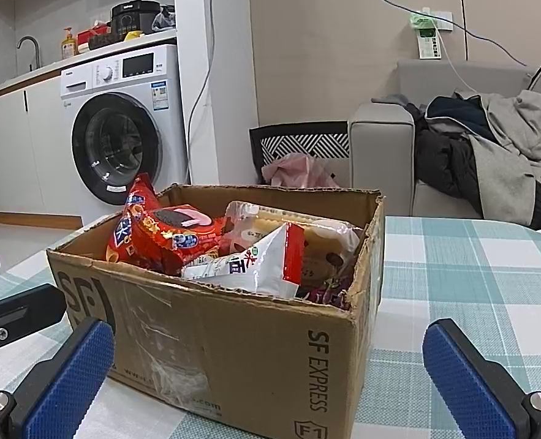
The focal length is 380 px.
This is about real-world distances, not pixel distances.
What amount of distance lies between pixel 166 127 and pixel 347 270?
1532 mm

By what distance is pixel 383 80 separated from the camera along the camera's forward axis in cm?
189.8

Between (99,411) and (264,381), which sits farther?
(99,411)

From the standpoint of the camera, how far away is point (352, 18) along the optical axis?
182.1 cm

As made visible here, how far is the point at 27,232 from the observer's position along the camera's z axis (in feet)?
7.245

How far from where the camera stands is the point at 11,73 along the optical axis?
249.3cm

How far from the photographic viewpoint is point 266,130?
6.492 ft

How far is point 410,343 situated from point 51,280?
44.4 cm

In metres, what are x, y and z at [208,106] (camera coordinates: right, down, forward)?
(-0.273, -0.501, 1.599)

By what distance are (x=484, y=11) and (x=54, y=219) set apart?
2932 mm

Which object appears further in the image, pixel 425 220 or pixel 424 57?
pixel 424 57

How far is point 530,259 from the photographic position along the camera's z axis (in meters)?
0.409

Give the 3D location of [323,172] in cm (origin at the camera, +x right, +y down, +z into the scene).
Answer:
(27.1, -23.6, 189.2)

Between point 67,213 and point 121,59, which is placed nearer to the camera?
point 121,59

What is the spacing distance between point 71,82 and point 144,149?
59.8 cm

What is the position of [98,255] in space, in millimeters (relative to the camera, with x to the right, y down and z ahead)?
(-145, 30, 293)

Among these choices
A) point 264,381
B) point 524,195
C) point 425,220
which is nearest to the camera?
point 264,381

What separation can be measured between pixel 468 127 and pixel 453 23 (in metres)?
0.908

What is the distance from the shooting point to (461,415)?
0.249ft

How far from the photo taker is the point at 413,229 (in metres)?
0.536

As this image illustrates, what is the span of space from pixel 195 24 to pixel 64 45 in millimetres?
1380

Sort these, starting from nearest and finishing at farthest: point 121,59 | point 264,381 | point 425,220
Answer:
point 264,381
point 425,220
point 121,59

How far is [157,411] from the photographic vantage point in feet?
0.819
